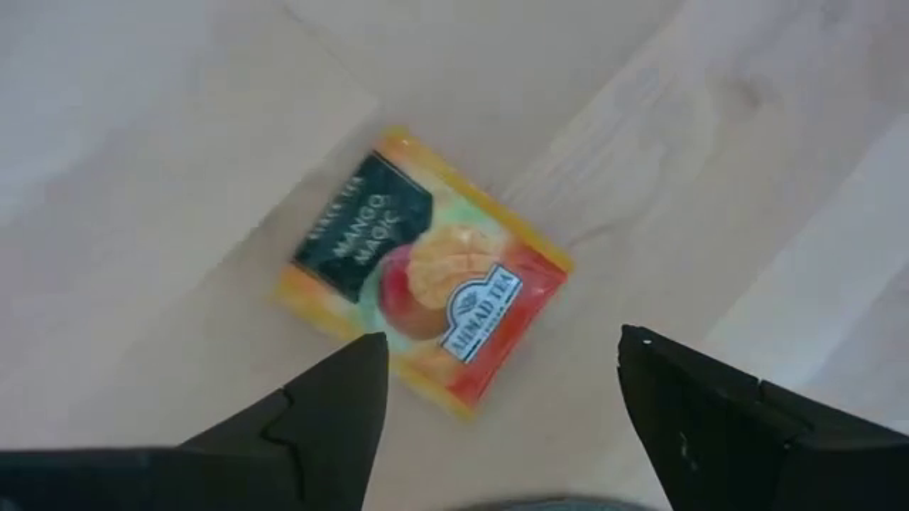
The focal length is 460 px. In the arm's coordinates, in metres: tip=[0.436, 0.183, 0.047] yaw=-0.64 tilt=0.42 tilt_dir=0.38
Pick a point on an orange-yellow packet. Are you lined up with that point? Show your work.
Orange-yellow packet: at (421, 264)
Spot straight below the gripper: (460, 318)
Error right in the image: about -0.013 m
Error up in the image: about 0.018 m
Image right, in the arm's axes = (cos(yaw), sin(yaw)) = (cos(-0.64), sin(-0.64)) = (0.802, -0.597)
Image up, in the arm's axes = (-sin(yaw), cos(yaw)) = (0.597, 0.802)
Move = error right * image right + error up * image up = -0.013 * (0.802, -0.597) + 0.018 * (0.597, 0.802) = (0.000, 0.022) m
Goal = tip + move = (0.436, 0.183) + (0.000, 0.022) = (0.436, 0.205) m
Distance to move = sqrt(0.000^2 + 0.022^2) = 0.022 m
Lined up (within 0.02 m)? 0.022 >= 0.02, so no
